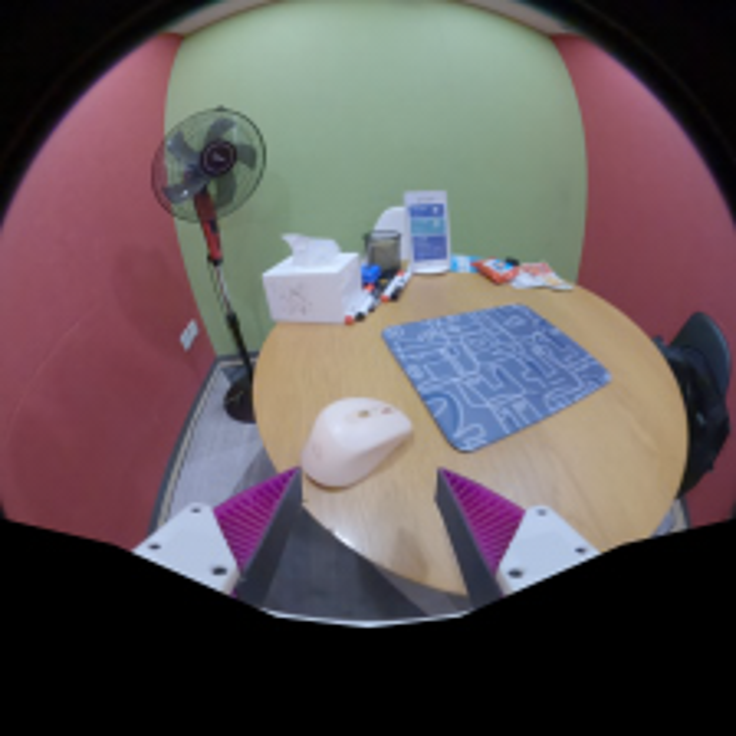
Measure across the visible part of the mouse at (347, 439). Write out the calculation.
Real size ≈ 7.2 cm
Edge pixels: (320, 412), (376, 468)
Apparent size = sqrt((376 - 320)^2 + (468 - 412)^2) = 79 px
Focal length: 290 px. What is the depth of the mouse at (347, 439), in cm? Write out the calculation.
Distance from the camera = focal length * real size / apparent size = 290 * 7.2 / 79 = 26.4 cm
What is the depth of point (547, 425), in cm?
27.3
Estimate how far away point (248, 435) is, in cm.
122.2
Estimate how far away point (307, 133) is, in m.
0.962
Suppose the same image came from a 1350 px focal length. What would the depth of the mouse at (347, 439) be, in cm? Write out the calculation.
Distance from the camera = focal length * real size / apparent size = 1350 * 7.2 / 79 = 123.0 cm
